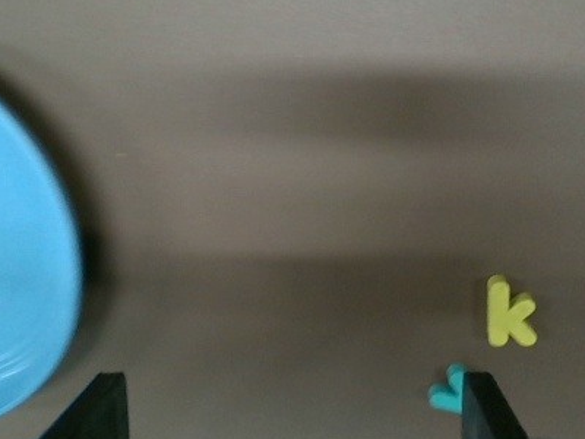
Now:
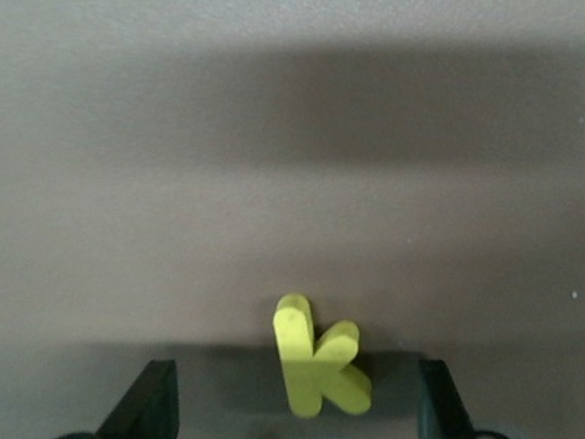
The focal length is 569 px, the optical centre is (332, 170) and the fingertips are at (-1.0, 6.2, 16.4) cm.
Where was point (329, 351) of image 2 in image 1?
[518, 308]
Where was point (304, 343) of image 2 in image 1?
[505, 303]
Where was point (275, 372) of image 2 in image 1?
[482, 317]
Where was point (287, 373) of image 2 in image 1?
[490, 319]
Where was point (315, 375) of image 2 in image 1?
[507, 321]
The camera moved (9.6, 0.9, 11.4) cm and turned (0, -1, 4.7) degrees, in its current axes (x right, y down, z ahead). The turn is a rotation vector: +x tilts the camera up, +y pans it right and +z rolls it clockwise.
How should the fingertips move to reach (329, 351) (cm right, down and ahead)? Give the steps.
Match in image 1: (518, 308)
Lens distortion: small
Corrected for the turn = (518, 308) rotated by (0, 1, -4.7) degrees = (540, 293)
Shift in x = 540 − 329 = 211 px
Pixels from centre = 540 − 332 = 208 px
Depth = (focal length × move right − pixels from centre × move ahead) ÷ shift = (569 × 9.6 − 208 × 11.4) ÷ 211 = (5462.4 − 2371.2) ÷ 211 = 3091.2 ÷ 211 = 14.7 cm
Right of the camera = (x − centre x) × depth ÷ focal length = (329 − 332) × 14.7 ÷ 569 = -0.1 cm
Down from the camera = (y − centre y) × depth ÷ focal length = (351 − 170) × 14.7 ÷ 569 = 4.7 cm
Offset = (right, down, depth) − fingertips = (-0.1, 4.7, 14.7) − (-1.0, 6.2, 16.4) = (0.9, -1.5, -1.7) cm
If I closed now, would that point be between the fingertips? maybe
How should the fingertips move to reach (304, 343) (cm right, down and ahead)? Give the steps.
Match in image 1: (505, 303)
Lens distortion: small
Corrected for the turn = (505, 303) rotated by (0, 1, -4.7) degrees = (526, 289)
Shift in x = 526 − 304 = 222 px
Pixels from centre = 526 − 332 = 194 px
Depth = (focal length × move right − pixels from centre × move ahead) ÷ shift = (569 × 9.6 − 194 × 11.4) ÷ 222 = (5462.4 − 2211.6) ÷ 222 = 3250.8 ÷ 222 = 14.6 cm
Right of the camera = (x − centre x) × depth ÷ focal length = (304 − 332) × 14.6 ÷ 569 = -0.7 cm
Down from the camera = (y − centre y) × depth ÷ focal length = (343 − 170) × 14.6 ÷ 569 = 4.4 cm
Offset = (right, down, depth) − fingertips = (-0.7, 4.4, 14.6) − (-1.0, 6.2, 16.4) = (0.3, -1.8, -1.8) cm
If I closed now, would that point be between the fingertips? no
